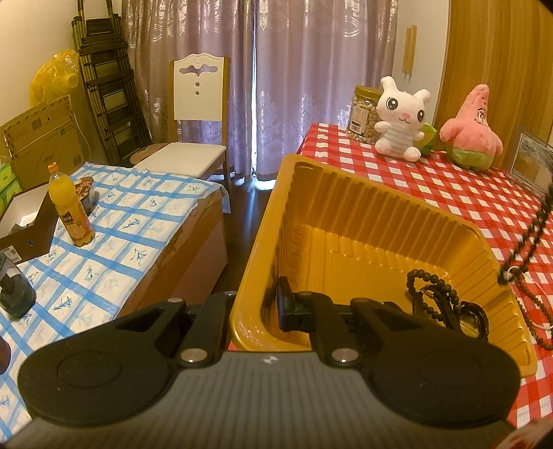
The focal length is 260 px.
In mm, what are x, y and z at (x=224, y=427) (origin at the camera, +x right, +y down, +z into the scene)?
(-9, 40, 37)

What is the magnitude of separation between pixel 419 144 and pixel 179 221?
0.720m

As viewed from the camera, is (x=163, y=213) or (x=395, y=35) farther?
(x=395, y=35)

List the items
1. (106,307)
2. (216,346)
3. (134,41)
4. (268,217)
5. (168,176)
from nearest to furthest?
1. (216,346)
2. (268,217)
3. (106,307)
4. (168,176)
5. (134,41)

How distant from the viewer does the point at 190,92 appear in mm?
1290

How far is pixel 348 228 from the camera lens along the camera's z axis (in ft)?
0.883

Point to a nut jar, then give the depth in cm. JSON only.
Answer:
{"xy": [363, 114], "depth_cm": 56.1}

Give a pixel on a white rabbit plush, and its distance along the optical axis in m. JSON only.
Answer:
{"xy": [401, 121], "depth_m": 0.488}

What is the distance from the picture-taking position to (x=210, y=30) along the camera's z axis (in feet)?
4.194

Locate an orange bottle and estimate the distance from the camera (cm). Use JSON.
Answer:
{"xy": [71, 207], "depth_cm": 59.1}

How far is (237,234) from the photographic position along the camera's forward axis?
4.729 feet

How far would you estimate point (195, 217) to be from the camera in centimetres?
84.0

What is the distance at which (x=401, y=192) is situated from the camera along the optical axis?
25.5 cm

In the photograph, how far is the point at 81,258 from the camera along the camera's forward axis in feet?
2.009

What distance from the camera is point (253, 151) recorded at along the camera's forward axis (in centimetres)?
174.5

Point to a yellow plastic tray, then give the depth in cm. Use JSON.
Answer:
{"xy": [363, 207], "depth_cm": 25.7}

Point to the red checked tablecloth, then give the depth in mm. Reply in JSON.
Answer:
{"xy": [467, 197], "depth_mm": 437}

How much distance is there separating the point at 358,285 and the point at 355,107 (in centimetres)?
50.2

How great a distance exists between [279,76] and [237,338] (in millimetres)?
1586

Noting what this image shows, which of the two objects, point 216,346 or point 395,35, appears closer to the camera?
point 216,346

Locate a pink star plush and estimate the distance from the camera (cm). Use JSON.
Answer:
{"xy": [472, 128], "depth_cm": 48.3}

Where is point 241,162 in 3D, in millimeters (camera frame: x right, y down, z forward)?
(-200, -391, 1780)

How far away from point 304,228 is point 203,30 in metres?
1.651
